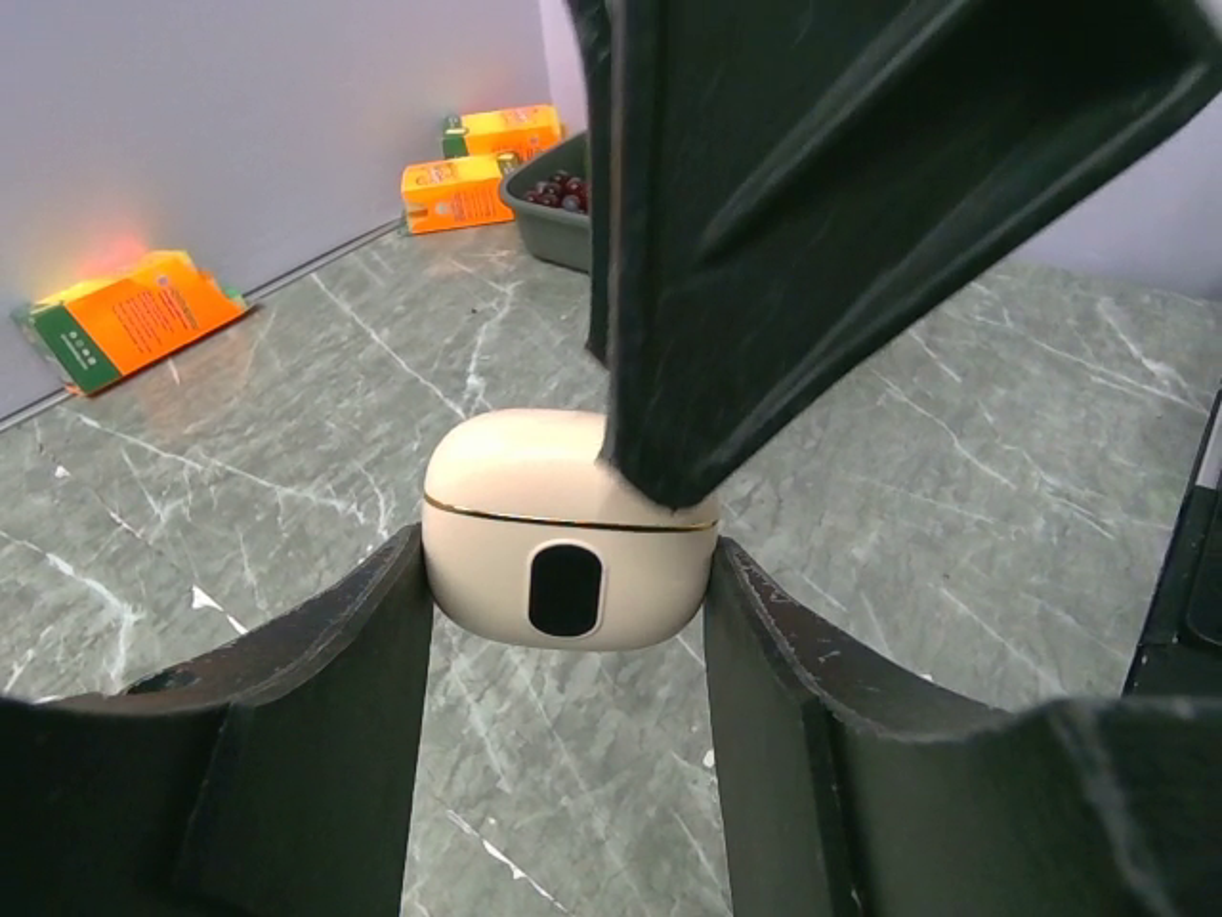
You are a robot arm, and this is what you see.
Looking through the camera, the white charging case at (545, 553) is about 4.9in away.
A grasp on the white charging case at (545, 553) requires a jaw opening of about 2.0in.
